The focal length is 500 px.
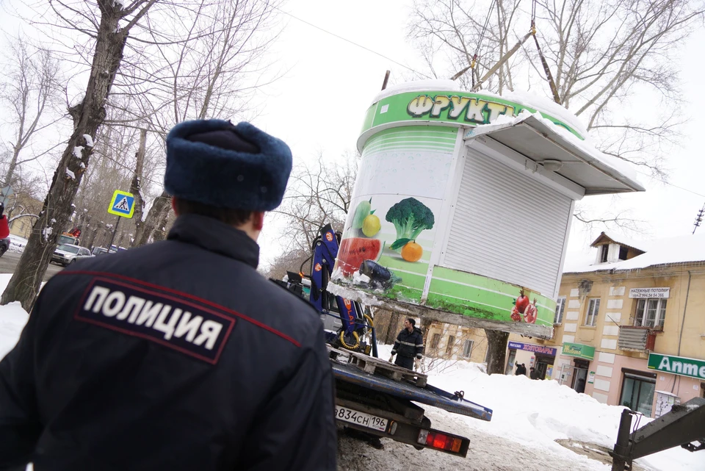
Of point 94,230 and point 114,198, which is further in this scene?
point 94,230

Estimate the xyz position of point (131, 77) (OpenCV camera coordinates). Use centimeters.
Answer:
(-420, -301, 956)

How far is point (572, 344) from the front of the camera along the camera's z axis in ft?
90.2

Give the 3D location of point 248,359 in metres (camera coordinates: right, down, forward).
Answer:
(-0.25, 0.30, 1.21)

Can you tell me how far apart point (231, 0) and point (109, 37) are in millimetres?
4106

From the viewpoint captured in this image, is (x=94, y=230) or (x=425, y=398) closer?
(x=425, y=398)

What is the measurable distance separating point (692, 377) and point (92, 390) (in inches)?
960

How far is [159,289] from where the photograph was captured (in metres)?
1.25

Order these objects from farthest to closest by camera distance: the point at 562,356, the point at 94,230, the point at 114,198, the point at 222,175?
1. the point at 94,230
2. the point at 562,356
3. the point at 114,198
4. the point at 222,175

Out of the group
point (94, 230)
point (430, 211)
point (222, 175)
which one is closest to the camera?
point (222, 175)

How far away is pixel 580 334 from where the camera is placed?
27844 mm

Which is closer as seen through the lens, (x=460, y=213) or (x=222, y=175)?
(x=222, y=175)

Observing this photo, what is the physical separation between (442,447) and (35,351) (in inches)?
184

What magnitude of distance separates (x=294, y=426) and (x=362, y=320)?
25.1ft

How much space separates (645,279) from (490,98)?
21585 mm

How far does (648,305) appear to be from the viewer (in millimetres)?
24453

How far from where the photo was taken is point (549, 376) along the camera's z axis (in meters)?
29.5

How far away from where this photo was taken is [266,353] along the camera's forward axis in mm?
1225

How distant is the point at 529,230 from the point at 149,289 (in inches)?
285

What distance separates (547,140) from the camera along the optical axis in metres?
6.86

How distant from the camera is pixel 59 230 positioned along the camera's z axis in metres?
9.34

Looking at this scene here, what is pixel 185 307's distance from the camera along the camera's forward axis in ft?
4.02

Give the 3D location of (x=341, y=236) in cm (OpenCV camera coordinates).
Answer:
(-18, 3, 870)
